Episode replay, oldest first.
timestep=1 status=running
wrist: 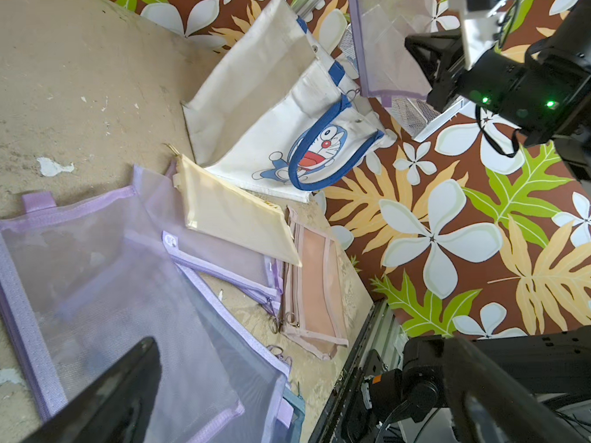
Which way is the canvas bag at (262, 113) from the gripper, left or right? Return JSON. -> {"result": "left"}
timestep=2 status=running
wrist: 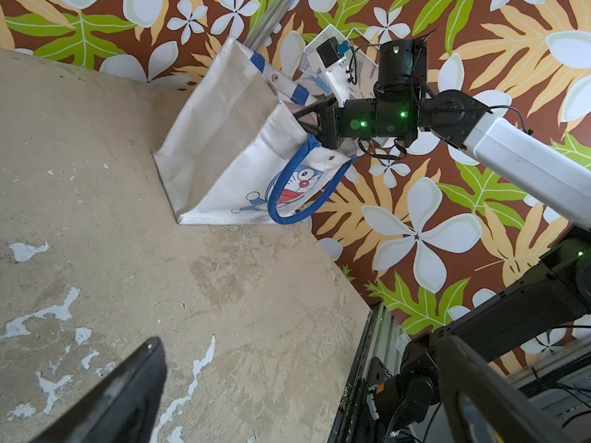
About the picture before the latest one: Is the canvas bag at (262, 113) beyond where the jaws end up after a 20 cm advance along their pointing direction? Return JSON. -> {"result": true}
